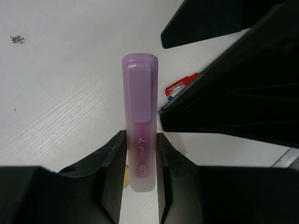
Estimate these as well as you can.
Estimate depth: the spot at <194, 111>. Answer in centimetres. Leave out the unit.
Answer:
8.2
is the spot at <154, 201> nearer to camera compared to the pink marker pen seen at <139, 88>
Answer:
no
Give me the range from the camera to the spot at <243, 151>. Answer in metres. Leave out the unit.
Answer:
0.308
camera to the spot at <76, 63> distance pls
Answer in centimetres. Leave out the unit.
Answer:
29.9
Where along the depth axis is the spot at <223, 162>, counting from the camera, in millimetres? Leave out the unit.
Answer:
304
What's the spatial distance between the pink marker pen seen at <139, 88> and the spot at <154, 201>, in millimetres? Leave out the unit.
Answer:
235
